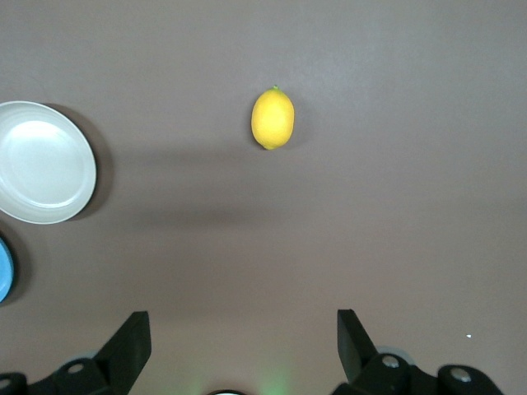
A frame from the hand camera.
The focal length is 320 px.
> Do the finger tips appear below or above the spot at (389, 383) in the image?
above
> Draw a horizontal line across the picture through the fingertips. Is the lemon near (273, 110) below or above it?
above
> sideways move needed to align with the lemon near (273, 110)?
right: 2.5 cm
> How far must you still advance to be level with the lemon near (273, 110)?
30.3 cm
